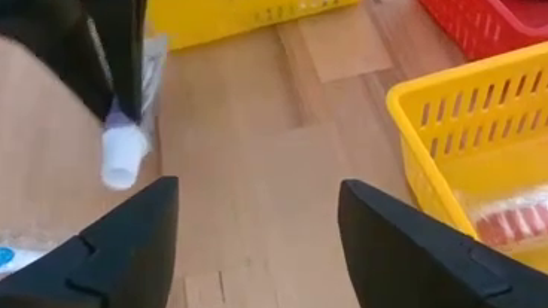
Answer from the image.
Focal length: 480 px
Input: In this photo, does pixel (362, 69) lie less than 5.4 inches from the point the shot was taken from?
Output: no
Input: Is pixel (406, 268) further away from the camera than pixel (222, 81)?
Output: no
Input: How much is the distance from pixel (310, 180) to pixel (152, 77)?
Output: It's about 3.9 inches.
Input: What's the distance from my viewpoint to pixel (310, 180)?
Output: Roughly 9.5 inches from the viewpoint.
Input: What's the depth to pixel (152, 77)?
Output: 9.9 inches.
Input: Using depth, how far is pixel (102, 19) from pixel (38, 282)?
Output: Looks like 5.5 inches.
